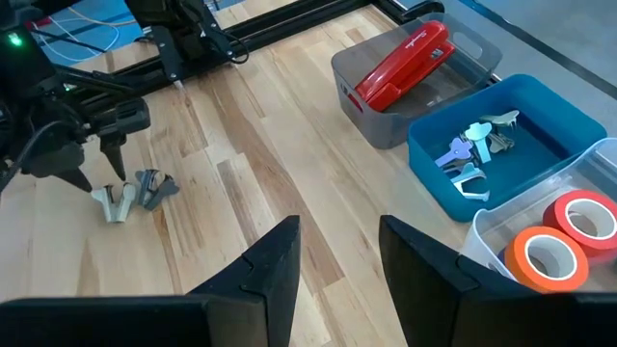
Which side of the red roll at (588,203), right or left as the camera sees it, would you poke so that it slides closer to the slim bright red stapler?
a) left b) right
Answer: b
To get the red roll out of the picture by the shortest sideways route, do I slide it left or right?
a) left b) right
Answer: b
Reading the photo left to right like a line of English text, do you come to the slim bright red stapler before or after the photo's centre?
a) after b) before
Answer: a
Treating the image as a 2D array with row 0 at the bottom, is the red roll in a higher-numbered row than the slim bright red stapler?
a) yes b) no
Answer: b
